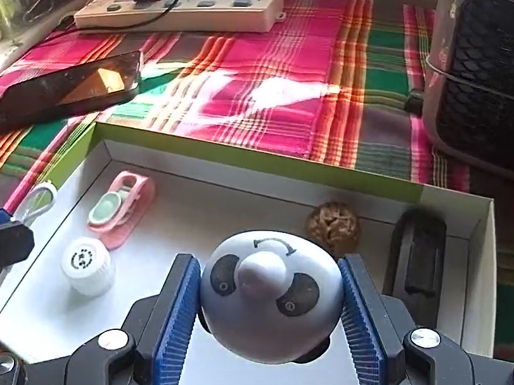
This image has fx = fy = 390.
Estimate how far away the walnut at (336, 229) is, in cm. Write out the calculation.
Real size ≈ 2.8 cm
Endpoints: (312, 211), (357, 244)
Size in pixels = √((357 - 312)² + (244 - 211)²) = 56 px
Depth = focal length × real size / size in pixels = 390 × 2.8 / 56 = 19.5 cm
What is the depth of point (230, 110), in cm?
28.9
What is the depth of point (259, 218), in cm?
21.6
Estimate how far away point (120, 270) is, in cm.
19.8
